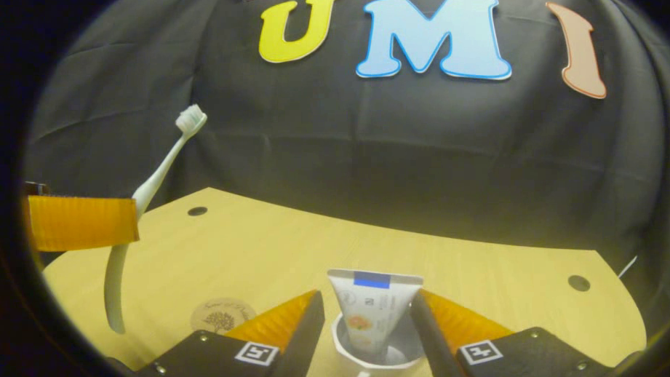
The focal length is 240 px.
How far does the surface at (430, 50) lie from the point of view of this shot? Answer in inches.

14.8 in.

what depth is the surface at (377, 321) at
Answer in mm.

The depth is 120 mm.

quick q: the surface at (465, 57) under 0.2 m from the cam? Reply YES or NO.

NO.

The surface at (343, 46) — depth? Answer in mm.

477 mm or so.

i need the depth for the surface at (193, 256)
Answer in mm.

The camera is 324 mm from the surface at (193, 256).

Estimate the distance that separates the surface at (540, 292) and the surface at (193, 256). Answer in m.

About 0.540 m.

